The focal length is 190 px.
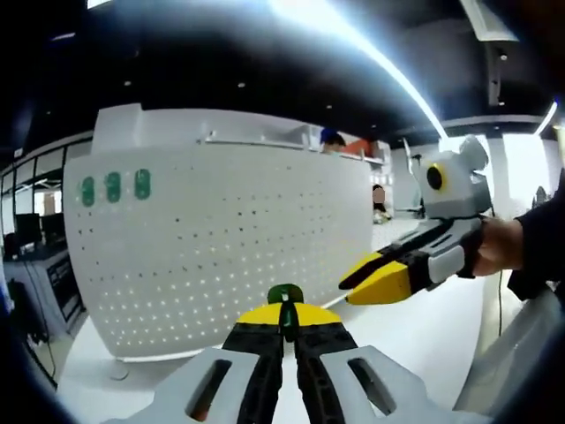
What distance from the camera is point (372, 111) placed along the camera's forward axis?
304.0cm

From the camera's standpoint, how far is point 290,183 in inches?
13.91

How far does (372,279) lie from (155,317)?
321mm

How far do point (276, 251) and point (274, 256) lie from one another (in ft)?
0.036

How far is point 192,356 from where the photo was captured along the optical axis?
0.250 metres

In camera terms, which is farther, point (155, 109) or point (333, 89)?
point (333, 89)

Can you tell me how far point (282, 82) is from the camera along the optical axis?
7.026 feet

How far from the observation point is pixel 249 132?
279.0cm

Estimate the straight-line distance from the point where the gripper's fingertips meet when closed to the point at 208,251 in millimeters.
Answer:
193

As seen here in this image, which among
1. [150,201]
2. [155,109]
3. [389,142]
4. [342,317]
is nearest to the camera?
[150,201]

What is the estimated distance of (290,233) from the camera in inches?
14.13

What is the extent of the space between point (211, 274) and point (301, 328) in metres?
0.245

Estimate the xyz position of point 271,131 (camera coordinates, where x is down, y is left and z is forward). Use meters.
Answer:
(-1.441, 0.247, 2.988)

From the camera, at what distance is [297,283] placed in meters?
0.373

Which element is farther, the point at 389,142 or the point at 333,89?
the point at 389,142

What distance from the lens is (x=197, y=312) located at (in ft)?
0.860

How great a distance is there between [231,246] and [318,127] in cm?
369.0

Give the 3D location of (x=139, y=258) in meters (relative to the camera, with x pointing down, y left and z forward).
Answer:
(0.064, 0.219, 0.213)

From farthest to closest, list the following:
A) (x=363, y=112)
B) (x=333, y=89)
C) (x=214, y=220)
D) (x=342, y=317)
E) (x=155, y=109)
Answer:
(x=363, y=112) > (x=333, y=89) > (x=155, y=109) > (x=342, y=317) > (x=214, y=220)

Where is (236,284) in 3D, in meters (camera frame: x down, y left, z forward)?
(0.120, 0.086, 0.302)

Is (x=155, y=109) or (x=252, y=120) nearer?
(x=155, y=109)

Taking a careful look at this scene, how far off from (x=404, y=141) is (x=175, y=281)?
2.133m

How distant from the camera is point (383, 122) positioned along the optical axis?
344.9 cm

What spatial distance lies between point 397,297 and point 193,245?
0.886 feet

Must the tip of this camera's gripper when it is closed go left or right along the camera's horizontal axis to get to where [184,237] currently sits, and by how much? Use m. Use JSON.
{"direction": "left", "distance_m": 0.150}

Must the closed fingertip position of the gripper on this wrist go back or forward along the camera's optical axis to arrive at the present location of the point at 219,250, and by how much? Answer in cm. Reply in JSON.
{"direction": "forward", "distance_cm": 16.0}

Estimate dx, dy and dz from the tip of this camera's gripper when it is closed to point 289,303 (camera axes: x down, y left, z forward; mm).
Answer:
(6, -5, -13)
